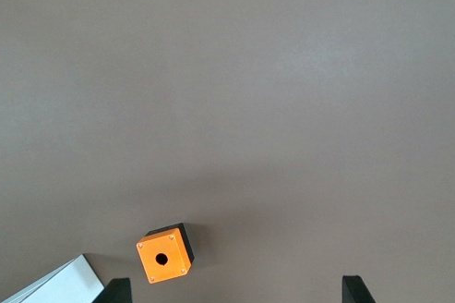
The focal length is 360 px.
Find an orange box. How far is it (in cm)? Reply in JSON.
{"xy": [164, 250], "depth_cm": 62.4}
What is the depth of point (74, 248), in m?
0.698
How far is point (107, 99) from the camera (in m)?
0.657
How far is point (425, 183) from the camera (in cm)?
65.4
